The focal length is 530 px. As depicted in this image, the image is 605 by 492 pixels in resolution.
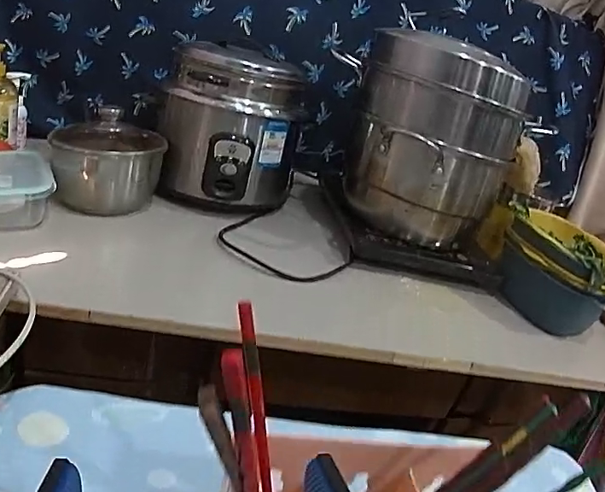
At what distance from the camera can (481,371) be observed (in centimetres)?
65.4

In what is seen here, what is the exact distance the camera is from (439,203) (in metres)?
0.79

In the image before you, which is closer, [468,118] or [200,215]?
[468,118]

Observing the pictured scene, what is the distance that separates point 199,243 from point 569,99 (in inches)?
35.10

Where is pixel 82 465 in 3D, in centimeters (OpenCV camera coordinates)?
(-18.2, 18.4, 38.5)

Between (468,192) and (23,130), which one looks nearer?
(468,192)

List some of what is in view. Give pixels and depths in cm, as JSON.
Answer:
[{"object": "counter", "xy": [154, 277], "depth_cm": 63.2}, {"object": "steel steamer", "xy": [435, 134], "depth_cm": 75.3}, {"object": "rice cooker", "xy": [233, 123], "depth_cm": 78.5}]

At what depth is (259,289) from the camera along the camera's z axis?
66.7 cm

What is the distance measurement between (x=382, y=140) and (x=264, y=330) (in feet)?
1.21

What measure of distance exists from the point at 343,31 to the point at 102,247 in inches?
26.19

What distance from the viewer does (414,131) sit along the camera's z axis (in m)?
0.76

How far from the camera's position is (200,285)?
2.099ft

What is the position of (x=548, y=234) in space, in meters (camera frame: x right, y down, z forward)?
(0.399, -0.031, 0.785)

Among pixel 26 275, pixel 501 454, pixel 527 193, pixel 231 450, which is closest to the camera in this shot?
pixel 231 450

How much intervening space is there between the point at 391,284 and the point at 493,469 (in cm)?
53.5

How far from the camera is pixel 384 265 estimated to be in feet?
2.75

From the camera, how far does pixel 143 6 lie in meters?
0.94

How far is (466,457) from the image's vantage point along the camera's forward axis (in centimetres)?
32.5
